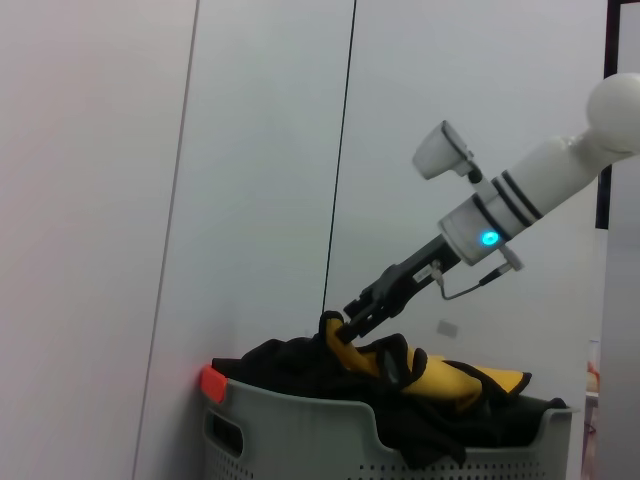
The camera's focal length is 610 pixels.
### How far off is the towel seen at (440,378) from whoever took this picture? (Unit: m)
0.536 m

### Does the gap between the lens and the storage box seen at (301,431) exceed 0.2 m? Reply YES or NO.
YES

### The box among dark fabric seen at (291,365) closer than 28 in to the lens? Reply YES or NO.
YES

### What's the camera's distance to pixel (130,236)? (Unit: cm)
50.5 cm

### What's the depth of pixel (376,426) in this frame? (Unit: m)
0.480 m

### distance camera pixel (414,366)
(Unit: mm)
533 mm

